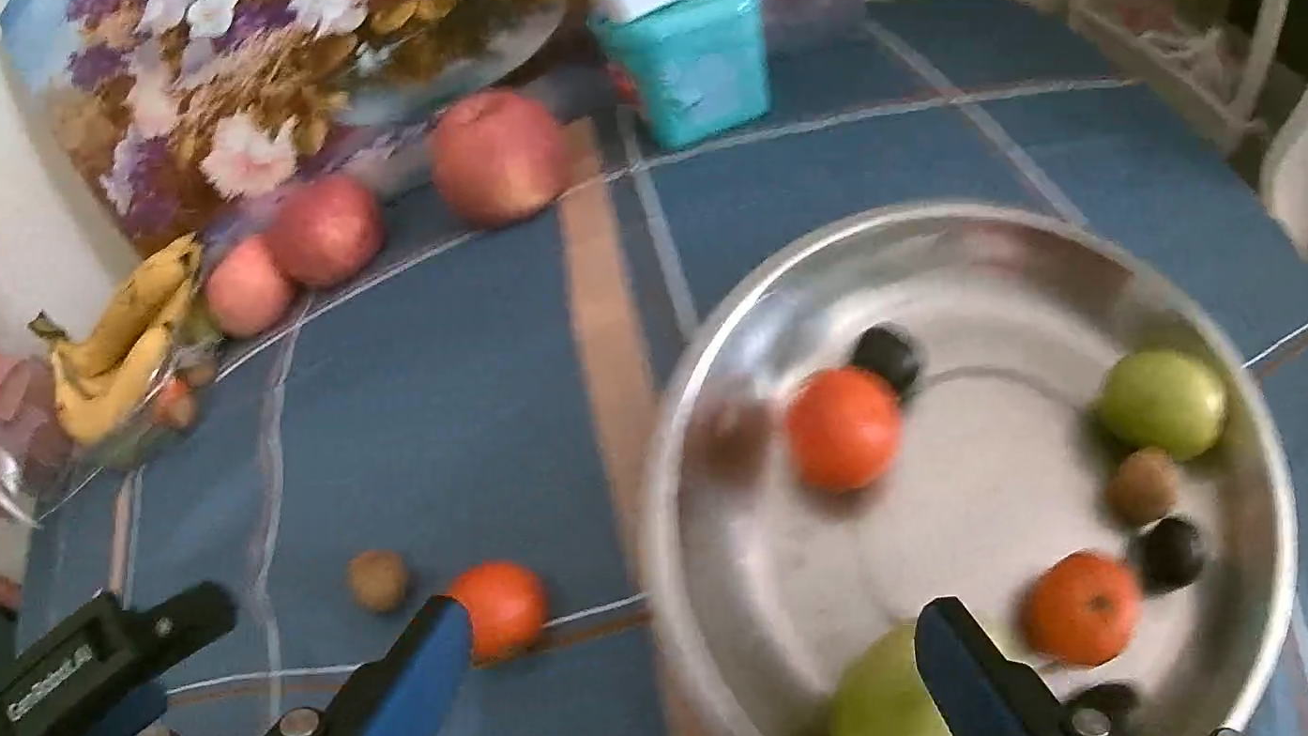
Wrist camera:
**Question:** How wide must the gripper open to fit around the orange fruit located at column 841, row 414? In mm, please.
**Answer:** Roughly 37 millimeters.

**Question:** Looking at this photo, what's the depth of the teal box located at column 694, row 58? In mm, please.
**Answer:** Roughly 249 millimeters.

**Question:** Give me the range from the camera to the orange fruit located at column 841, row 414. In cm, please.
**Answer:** Roughly 17.4 centimeters.

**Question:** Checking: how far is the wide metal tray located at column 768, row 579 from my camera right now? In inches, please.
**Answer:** Approximately 7.4 inches.

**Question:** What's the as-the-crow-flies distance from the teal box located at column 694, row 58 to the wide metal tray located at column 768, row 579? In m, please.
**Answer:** Roughly 0.251 meters.

